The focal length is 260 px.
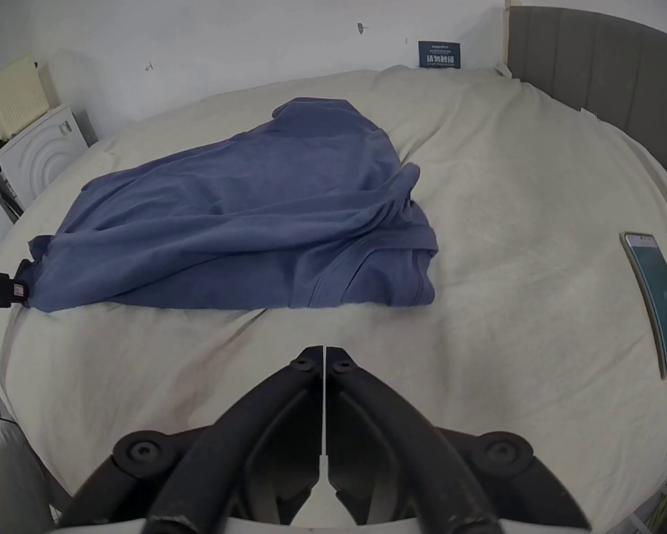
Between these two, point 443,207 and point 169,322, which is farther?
point 443,207

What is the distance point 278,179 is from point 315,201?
0.272ft

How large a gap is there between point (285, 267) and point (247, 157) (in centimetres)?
21.2

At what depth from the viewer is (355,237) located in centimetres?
19.4

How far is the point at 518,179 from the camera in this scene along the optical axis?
228 millimetres

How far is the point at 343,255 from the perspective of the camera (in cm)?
18.7

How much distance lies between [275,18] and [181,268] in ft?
3.418

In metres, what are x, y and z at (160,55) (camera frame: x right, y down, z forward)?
(-0.791, -0.933, 0.695)

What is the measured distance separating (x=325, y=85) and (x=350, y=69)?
1.087 feet

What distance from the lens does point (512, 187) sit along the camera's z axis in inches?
8.75

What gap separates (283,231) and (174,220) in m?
0.119

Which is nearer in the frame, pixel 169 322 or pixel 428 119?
pixel 169 322

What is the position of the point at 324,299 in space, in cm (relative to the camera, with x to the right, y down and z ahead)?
(-0.6, 2.2, 17.6)

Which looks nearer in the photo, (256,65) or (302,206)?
(302,206)

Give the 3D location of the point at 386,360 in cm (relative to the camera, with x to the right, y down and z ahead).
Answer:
(3.3, 5.9, 15.2)

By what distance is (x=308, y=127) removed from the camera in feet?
1.086

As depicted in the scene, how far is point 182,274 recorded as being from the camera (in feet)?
0.610

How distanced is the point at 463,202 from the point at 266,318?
203 mm

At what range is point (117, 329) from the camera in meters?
0.179

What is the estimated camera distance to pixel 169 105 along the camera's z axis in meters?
0.900

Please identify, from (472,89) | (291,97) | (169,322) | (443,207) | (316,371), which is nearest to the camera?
(316,371)

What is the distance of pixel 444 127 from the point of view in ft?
0.996

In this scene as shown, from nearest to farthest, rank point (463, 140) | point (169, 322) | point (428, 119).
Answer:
1. point (169, 322)
2. point (463, 140)
3. point (428, 119)
